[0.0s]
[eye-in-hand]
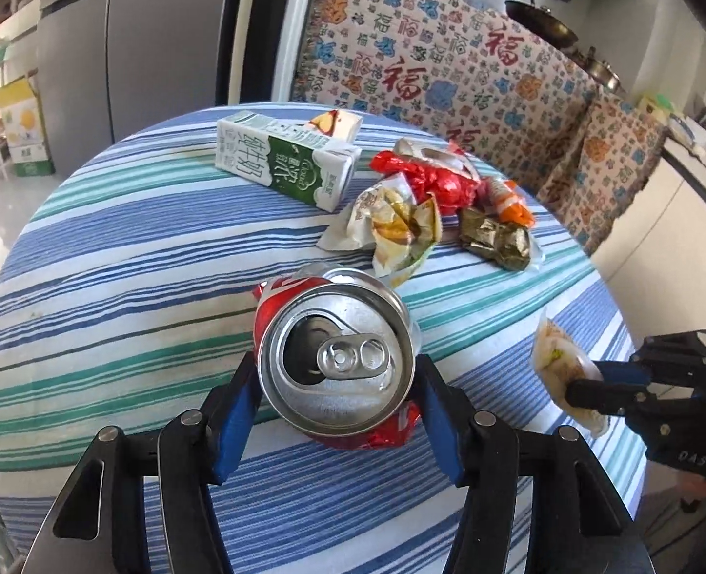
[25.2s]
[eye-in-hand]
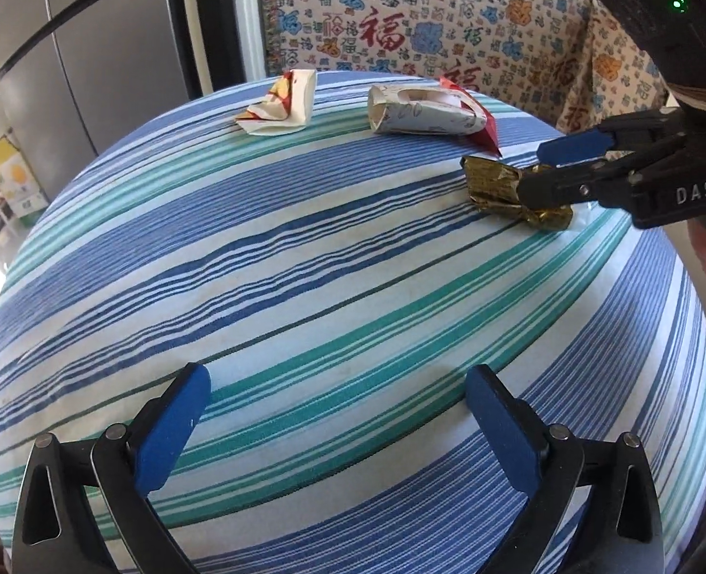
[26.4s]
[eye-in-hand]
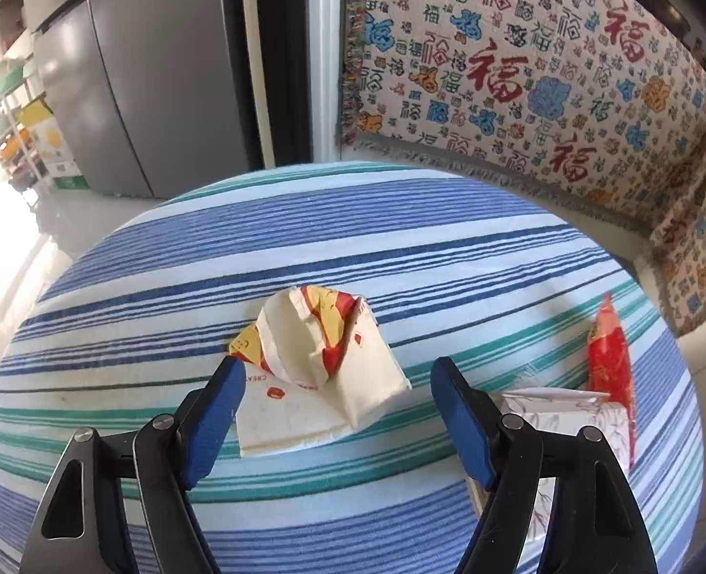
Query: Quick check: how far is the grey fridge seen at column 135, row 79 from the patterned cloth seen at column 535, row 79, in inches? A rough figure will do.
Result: 33 in.
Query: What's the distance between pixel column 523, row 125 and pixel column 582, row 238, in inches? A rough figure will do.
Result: 16 in.
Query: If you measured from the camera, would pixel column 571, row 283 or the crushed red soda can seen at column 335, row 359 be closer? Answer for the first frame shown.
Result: The crushed red soda can seen at column 335, row 359.
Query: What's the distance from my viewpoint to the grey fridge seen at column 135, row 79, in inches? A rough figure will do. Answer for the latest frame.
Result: 16 in.
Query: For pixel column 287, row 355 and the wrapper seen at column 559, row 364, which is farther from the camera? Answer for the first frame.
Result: The wrapper seen at column 559, row 364.
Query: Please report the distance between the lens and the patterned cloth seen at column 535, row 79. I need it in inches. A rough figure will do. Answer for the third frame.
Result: 14 in.
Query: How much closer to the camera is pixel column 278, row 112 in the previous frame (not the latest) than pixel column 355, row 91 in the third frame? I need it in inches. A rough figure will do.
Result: 11 in.
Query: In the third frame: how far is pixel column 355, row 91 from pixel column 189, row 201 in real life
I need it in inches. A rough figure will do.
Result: 18 in.
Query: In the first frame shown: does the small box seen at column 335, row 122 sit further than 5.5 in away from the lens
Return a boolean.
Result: True
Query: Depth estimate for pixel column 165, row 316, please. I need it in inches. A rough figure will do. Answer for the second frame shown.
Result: 4 in.
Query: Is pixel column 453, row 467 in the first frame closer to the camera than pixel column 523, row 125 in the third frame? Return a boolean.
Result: True
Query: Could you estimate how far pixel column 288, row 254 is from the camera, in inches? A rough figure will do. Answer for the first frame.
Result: 8 in.
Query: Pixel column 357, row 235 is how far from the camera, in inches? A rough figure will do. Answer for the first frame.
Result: 8 in.
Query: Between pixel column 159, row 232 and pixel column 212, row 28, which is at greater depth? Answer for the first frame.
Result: Pixel column 212, row 28.
